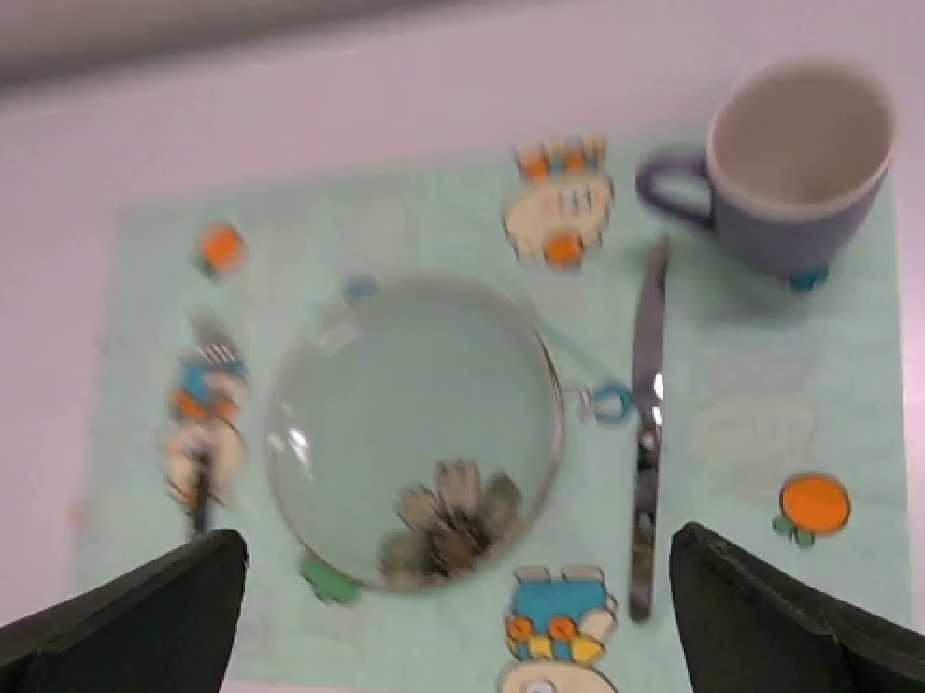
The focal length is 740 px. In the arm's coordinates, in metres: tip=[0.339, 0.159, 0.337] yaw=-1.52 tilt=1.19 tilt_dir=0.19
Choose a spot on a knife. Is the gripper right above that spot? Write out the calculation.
Knife: at (649, 322)
Where the gripper would land: (646, 621)
Error right in the picture ≈ 0.017 m
Error up in the picture ≈ 0.175 m
Picture right, in the arm's axes = (cos(yaw), sin(yaw)) = (cos(-1.52), sin(-1.52)) = (0.051, -0.999)
Picture up, in the arm's axes = (-sin(yaw), cos(yaw)) = (0.999, 0.051)
Move = error right × picture right + error up × picture up = 0.017 × (0.051, -0.999) + 0.175 × (0.999, 0.051) = (0.176, -0.008) m
New position = tip + move = (0.339, 0.159) + (0.176, -0.008) = (0.515, 0.151) m
Length of the move = √(0.176² + (-0.008)²) = 0.176 m
Lined up (within 0.02 m)? 0.176 ≥ 0.02, so no
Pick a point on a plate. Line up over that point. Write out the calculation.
Plate: at (415, 428)
Where the gripper would land: (646, 621)
Error right in the picture ≈ -0.134 m
Error up in the picture ≈ 0.124 m
Picture right, in the arm's axes = (cos(yaw), sin(yaw)) = (cos(-1.52), sin(-1.52)) = (0.051, -0.999)
Picture up, in the arm's axes = (-sin(yaw), cos(yaw)) = (0.999, 0.051)
Move = error right × picture right + error up × picture up = -0.134 × (0.051, -0.999) + 0.124 × (0.999, 0.051) = (0.117, 0.140) m
New position = tip + move = (0.339, 0.159) + (0.117, 0.140) = (0.456, 0.299) m
Length of the move = √(0.117² + 0.140²) = 0.182 m
Already lined up (within 0.02 m)? 0.182 ≥ 0.02, so no
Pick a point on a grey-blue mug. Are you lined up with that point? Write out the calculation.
Grey-blue mug: at (795, 161)
Where the gripper would land: (646, 621)
Error right in the picture ≈ 0.101 m
Error up in the picture ≈ 0.215 m
Picture right, in the arm's axes = (cos(yaw), sin(yaw)) = (cos(-1.52), sin(-1.52)) = (0.051, -0.999)
Picture up, in the arm's axes = (-sin(yaw), cos(yaw)) = (0.999, 0.051)
Move = error right × picture right + error up × picture up = 0.101 × (0.051, -0.999) + 0.215 × (0.999, 0.051) = (0.220, -0.090) m
New position = tip + move = (0.339, 0.159) + (0.220, -0.090) = (0.559, 0.069) m
Length of the move = √(0.220² + (-0.090)²) = 0.238 m
Lined up (within 0.02 m)? 0.238 ≥ 0.02, so no
